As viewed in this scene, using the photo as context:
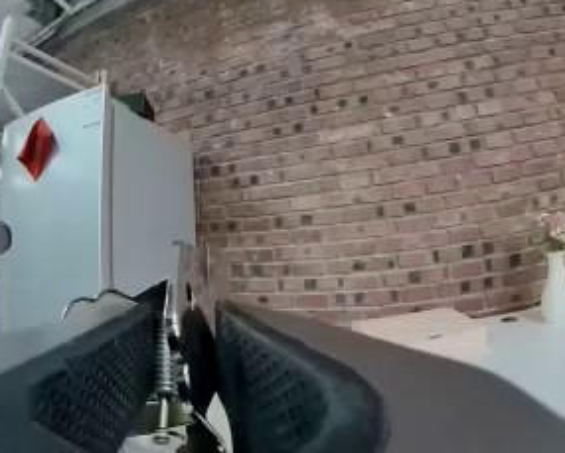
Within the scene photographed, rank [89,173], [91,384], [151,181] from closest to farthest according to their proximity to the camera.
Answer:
[91,384] < [89,173] < [151,181]

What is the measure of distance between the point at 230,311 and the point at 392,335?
3.023ft

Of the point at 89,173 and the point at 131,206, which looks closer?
the point at 89,173

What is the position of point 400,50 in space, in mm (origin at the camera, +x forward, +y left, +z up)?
(1160, -539, 697)

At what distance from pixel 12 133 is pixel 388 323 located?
4.736ft

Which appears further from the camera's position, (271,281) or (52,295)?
(271,281)

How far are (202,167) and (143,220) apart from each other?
50.9 cm

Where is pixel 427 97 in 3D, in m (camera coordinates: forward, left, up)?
(1.146, -0.604, 0.472)

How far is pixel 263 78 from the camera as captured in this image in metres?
1.242

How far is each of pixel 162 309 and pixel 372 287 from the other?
114.7cm

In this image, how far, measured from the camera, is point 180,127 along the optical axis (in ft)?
4.264

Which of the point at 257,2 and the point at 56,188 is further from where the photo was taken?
the point at 257,2

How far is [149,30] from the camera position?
1.348 metres

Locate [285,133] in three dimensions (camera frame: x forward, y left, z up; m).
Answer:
(1.227, -0.023, 0.378)

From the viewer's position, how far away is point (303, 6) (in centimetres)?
121.9

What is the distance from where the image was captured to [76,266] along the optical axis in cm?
66.3

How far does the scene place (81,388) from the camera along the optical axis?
0.062 metres

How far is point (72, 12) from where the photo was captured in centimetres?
124.6

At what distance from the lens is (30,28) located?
50.19 inches

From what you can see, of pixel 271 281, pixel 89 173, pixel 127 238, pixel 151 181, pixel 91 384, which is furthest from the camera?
pixel 271 281

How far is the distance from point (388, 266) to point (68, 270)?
105.8 cm

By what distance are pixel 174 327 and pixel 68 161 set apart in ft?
2.621

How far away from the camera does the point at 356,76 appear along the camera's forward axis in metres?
1.187
